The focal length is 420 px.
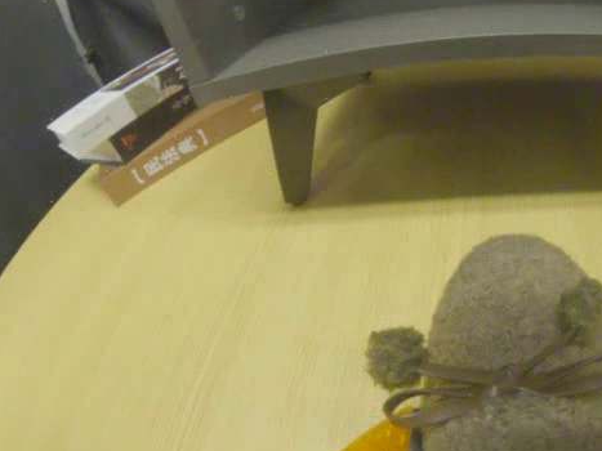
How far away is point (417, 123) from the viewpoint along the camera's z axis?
0.381m

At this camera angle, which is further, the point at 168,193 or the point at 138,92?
the point at 168,193

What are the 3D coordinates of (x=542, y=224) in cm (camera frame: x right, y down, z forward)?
(14.6, -0.3, 22.9)

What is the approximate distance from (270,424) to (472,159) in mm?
258

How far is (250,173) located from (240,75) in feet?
0.599

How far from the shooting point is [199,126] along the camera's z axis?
47.7cm

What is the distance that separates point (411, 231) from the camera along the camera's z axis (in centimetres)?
26.6

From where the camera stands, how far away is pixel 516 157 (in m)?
0.291

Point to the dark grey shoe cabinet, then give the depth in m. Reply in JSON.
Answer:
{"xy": [486, 30], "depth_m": 0.180}

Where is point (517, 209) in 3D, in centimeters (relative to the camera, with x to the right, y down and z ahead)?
(13.8, -1.4, 24.7)

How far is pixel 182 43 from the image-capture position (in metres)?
0.223

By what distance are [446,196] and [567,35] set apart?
0.154 metres

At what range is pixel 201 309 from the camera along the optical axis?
0.280m

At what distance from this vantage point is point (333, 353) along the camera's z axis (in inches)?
8.46

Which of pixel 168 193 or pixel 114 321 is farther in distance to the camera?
pixel 168 193

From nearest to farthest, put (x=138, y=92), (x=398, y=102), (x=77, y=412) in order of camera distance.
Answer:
(x=138, y=92) → (x=77, y=412) → (x=398, y=102)

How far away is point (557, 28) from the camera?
164mm

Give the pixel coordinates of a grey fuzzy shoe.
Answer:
(533, 371)

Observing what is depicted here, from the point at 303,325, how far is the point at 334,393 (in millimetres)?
54
